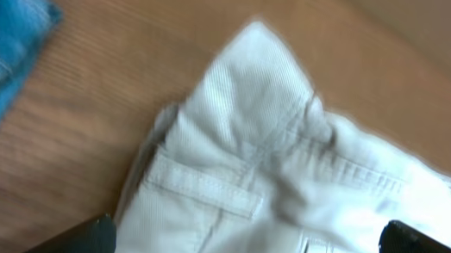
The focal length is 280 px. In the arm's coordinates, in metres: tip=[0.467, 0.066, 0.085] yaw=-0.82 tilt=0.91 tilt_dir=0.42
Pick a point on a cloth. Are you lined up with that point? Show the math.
Cloth: pixel (16, 17)
Where the gripper would land, going straight down: (189, 236)
Error right in the picture: about -0.108 m
Error up in the picture: about 0.105 m
Picture right, in the arm's axes = (cos(yaw), sin(yaw)) = (cos(-0.82), sin(-0.82)) = (0.682, -0.731)
Picture up, in the arm's axes = (-sin(yaw), cos(yaw)) = (0.731, 0.682)
Move = error right * picture right + error up * picture up = -0.108 * (0.682, -0.731) + 0.105 * (0.731, 0.682) = (0.003, 0.151) m
New position = tip + move = (0.467, 0.066) + (0.003, 0.151) = (0.470, 0.217) m
Distance to move = sqrt(0.003^2 + 0.151^2) = 0.151 m
Lined up (within 0.02 m)? 0.151 >= 0.02, so no
